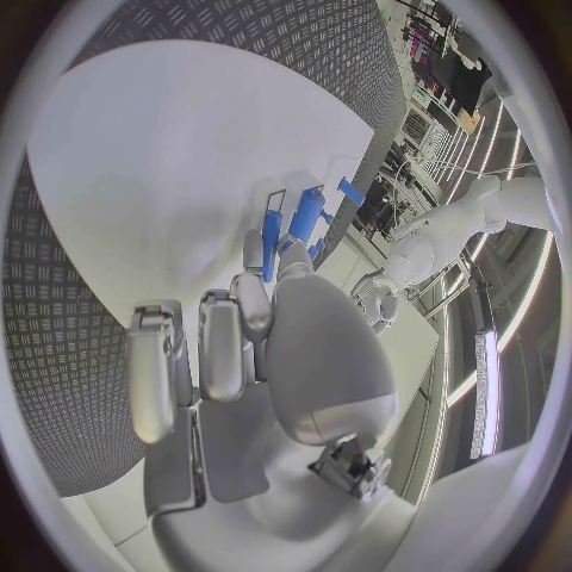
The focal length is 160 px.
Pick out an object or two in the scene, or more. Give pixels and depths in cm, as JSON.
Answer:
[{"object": "block", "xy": [308, 213], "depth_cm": 13.8}]

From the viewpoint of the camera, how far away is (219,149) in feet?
0.228

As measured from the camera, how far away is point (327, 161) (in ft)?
0.523

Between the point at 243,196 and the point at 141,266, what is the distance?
0.246 feet

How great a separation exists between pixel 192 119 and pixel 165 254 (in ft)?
0.199

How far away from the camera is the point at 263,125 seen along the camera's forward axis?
0.259 ft

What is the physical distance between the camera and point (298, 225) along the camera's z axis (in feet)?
0.479

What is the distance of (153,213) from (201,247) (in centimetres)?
4.2

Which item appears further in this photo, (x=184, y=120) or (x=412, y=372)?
(x=412, y=372)

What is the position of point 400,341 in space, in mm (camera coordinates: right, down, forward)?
(879, 330, 954)

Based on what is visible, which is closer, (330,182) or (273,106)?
(273,106)

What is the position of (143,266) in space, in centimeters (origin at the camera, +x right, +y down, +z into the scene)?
(-7.7, -0.8, 7.1)

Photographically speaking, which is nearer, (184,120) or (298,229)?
(184,120)

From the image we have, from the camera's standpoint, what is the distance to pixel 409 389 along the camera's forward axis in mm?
882

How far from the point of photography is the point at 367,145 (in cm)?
22.9

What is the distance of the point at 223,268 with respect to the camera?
0.137m

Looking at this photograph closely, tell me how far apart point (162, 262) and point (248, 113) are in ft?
0.277

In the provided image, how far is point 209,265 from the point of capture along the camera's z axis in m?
0.119
